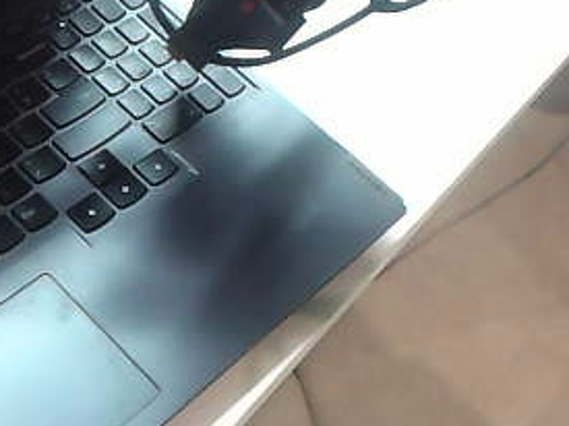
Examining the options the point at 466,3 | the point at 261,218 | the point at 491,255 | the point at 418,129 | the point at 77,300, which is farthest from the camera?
the point at 491,255

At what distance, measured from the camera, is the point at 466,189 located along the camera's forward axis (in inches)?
59.72

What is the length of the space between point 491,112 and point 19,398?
30.9 cm

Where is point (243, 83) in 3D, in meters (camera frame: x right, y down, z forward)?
(-0.022, -0.067, 0.493)

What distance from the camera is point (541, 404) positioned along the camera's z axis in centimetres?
133.2

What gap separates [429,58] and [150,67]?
0.170m

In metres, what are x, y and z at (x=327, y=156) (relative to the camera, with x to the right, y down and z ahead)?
(0.022, -0.029, 0.479)

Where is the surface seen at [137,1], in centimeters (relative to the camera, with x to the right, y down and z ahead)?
(-7.9, -11.4, 50.9)

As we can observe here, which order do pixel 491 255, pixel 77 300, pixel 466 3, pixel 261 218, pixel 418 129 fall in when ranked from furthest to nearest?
pixel 491 255, pixel 466 3, pixel 418 129, pixel 261 218, pixel 77 300

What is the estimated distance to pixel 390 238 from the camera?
479mm

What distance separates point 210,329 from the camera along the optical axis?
16.20 inches

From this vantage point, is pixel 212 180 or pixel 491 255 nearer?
pixel 212 180

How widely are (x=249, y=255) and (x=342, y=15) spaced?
0.635ft

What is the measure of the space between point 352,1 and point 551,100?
117.3 centimetres

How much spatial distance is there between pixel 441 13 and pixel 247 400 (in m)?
0.285

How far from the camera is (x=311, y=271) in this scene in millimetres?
439

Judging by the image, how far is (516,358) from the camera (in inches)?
53.75

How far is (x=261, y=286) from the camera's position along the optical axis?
429 millimetres

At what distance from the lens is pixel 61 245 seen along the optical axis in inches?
16.49

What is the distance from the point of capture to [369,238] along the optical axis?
455 millimetres

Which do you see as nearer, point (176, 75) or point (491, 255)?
point (176, 75)

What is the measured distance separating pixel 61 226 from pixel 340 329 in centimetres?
93.4

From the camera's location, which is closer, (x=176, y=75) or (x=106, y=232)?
(x=106, y=232)
